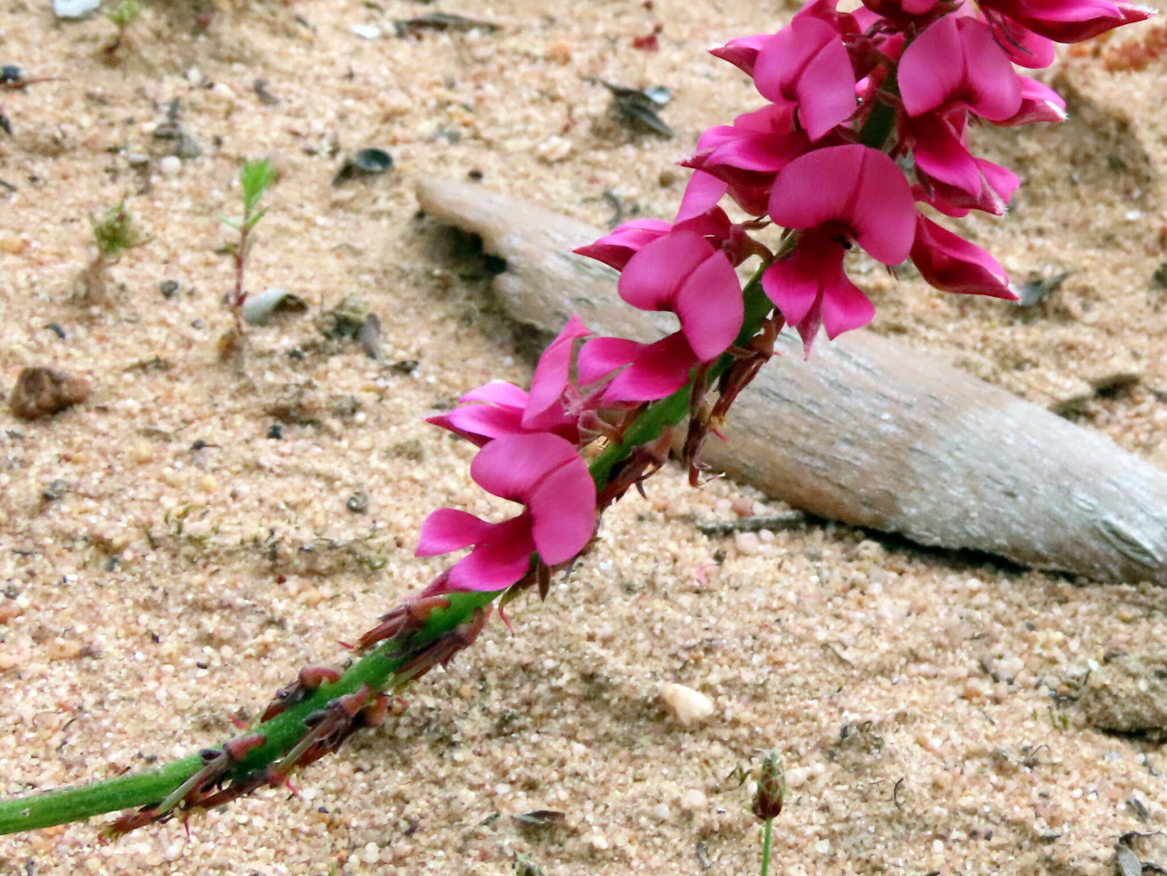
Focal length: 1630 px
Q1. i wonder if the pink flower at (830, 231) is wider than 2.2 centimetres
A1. No.

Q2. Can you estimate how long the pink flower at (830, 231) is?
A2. The span of the pink flower at (830, 231) along its longest direction is 1.5 centimetres.

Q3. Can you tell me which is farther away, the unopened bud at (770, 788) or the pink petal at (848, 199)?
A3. From the camera's viewpoint, the farther of the unopened bud at (770, 788) and the pink petal at (848, 199) is the unopened bud.

